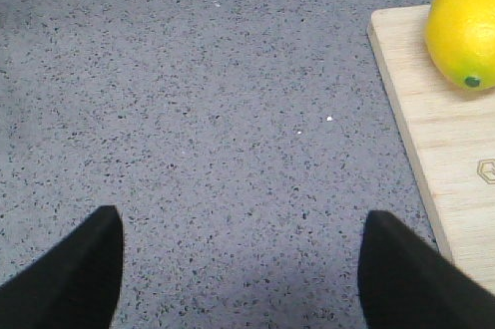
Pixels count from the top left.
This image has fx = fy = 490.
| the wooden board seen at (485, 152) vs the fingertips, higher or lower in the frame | higher |
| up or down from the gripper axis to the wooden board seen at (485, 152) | down |
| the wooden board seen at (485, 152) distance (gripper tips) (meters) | 0.241 |
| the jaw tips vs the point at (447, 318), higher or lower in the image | higher |
